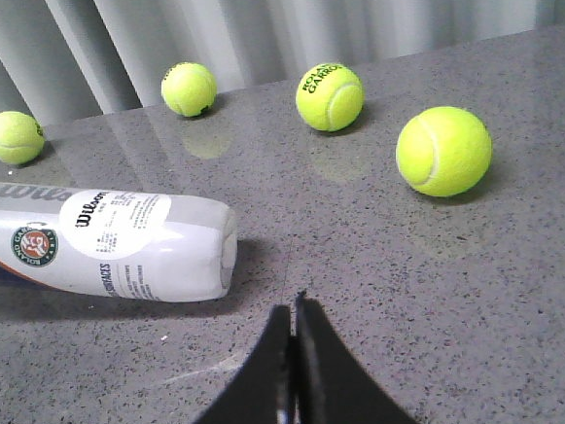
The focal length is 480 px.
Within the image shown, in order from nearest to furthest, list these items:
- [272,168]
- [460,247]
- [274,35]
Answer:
[460,247], [272,168], [274,35]

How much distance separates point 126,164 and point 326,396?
51.8 cm

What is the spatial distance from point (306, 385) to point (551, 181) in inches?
12.92

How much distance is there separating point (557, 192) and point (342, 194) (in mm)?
155

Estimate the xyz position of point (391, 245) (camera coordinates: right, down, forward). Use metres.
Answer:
(0.076, 0.023, 0.335)

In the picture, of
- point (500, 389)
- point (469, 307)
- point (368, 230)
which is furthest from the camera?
point (368, 230)

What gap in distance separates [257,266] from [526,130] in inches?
9.99

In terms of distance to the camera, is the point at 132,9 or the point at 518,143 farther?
the point at 132,9

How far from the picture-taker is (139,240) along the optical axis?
0.293m

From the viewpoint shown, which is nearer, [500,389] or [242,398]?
[242,398]

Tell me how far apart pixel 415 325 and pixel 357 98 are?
0.834 feet

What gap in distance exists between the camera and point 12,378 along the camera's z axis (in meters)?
0.329

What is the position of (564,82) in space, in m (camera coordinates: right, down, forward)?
(0.264, -0.122, 0.449)

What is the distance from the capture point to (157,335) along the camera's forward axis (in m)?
0.326

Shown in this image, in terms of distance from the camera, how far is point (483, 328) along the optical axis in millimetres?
267

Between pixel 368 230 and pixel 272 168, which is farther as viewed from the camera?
pixel 272 168

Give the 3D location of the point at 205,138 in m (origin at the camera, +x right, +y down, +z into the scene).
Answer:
(-0.089, -0.085, 0.553)

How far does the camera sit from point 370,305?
29.9 cm

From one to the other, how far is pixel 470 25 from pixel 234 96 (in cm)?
30.6

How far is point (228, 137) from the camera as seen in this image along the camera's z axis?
54.0 cm

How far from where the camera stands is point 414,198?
1.210 ft

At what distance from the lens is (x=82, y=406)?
29.6cm

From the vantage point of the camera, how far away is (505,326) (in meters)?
0.264
